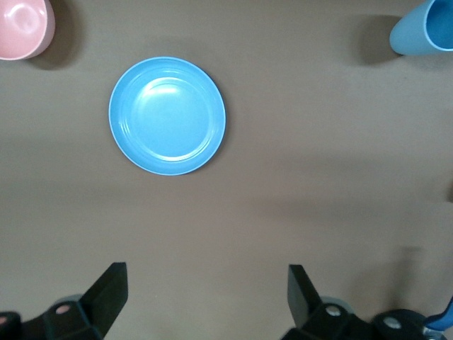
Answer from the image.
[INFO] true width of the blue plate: 20.0 cm
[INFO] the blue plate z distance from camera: 47.8 cm
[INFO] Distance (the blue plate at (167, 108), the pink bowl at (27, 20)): 26.2 cm
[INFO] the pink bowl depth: 44.4 cm
